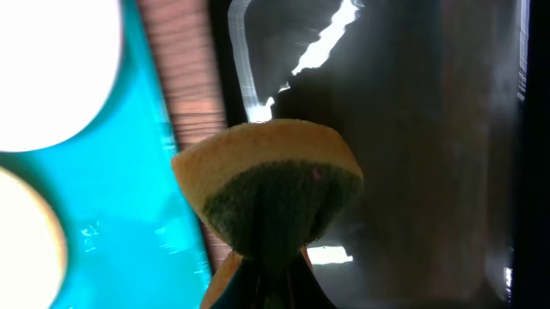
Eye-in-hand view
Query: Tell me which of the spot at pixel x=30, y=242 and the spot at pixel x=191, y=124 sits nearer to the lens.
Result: spot at pixel x=191, y=124
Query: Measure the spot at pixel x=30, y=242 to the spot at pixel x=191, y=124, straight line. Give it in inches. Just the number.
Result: 7.2
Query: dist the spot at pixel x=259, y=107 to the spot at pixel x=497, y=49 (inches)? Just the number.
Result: 6.0
